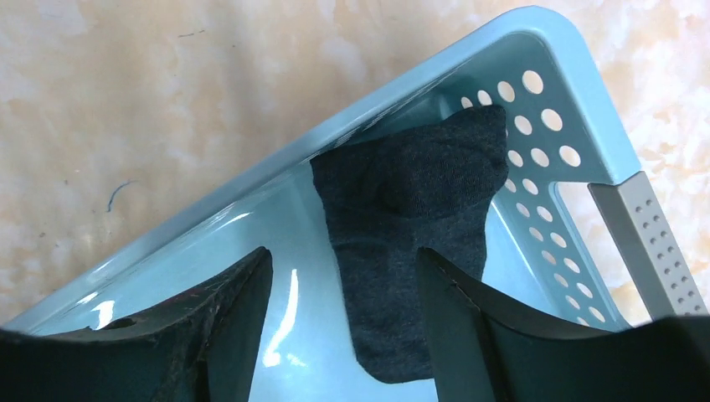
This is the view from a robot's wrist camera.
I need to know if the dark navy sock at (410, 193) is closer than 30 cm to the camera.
yep

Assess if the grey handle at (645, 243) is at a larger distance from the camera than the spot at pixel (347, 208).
nope

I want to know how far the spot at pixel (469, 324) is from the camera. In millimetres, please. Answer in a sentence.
The range from the camera to the spot at pixel (469, 324) is 85 mm.

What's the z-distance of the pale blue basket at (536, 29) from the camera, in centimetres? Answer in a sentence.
The z-distance from the camera to the pale blue basket at (536, 29) is 10.5 cm.

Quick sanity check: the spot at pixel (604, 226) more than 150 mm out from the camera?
yep

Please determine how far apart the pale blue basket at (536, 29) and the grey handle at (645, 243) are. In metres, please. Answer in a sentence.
The pale blue basket at (536, 29) and the grey handle at (645, 243) are 0.079 m apart.

